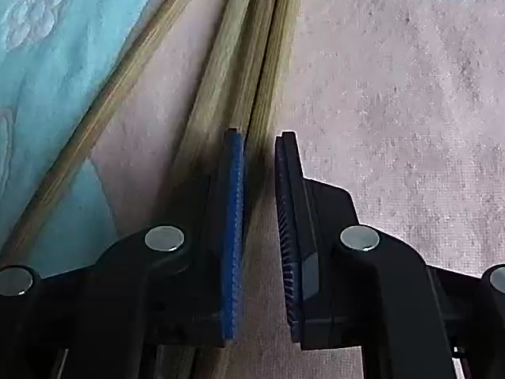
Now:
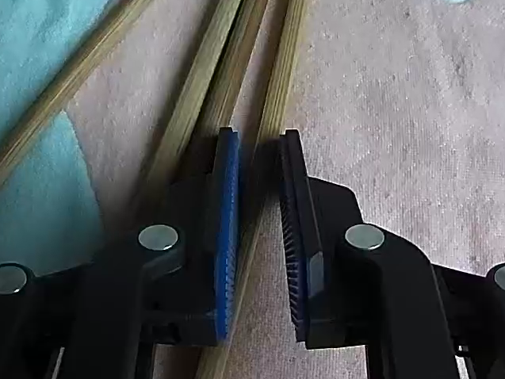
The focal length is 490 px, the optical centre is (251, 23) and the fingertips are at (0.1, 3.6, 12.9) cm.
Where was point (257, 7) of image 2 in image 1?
[255, 35]
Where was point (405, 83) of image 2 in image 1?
[407, 94]
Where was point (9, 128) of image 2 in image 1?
[43, 176]
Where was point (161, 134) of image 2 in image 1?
[171, 166]
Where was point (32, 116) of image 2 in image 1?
[62, 164]
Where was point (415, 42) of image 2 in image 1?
[416, 48]
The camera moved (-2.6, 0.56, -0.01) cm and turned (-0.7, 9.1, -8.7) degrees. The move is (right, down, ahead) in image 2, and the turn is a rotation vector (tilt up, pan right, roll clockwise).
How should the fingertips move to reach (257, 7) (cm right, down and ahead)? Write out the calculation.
Same point in image 1: (255, 35)
Lens distortion: small
With the camera's turn undone = (255, 35) rotated by (0.7, -9.1, 8.7) degrees = (175, 24)
Parallax in x = 175 - 257 = -82 px
Pixels from centre = 175 - 251 = -76 px
Depth = (focal length * move right - pixels from centre * move ahead) / parallax = (490 * (-2.6) - (-76) * (-0.01)) / (-82) = (-1274 - 0.76) / (-82) = -1274.76 / (-82) = 15.5 cm
Right of the camera = (x - centre x) * depth / focal length = (257 - 251) * 15.5 / 490 = 0.2 cm
Down from the camera = (y - centre y) * depth / focal length = (7 - 23) * 15.5 / 490 = -0.5 cm
From the fingertips = (right, down, depth) - fingertips = (0.2, -0.5, 15.5) - (0.1, 3.6, 12.9) = (0.1, -4.1, 2.6) cm
Between the fingers? no
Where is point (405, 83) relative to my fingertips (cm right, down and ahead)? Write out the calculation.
Same point in image 1: (407, 94)
Lens distortion: small
With the camera's turn undone = (407, 94) rotated by (0.7, -9.1, 8.7) degrees = (313, 102)
Parallax in x = 313 - 405 = -92 px
Pixels from centre = 313 - 251 = 62 px
Depth = (focal length * move right - pixels from centre * move ahead) / parallax = (490 * (-2.6) - 62 * (-0.01)) / (-92) = (-1274 - (-0.62)) / (-92) = -1273.38 / (-92) = 13.8 cm
Right of the camera: about 4.5 cm
Down from the camera: about 1.8 cm
From the fingertips = (right, down, depth) - fingertips = (4.5, 1.8, 13.8) - (0.1, 3.6, 12.9) = (4.4, -1.8, 0.9) cm
Between the fingers? maybe
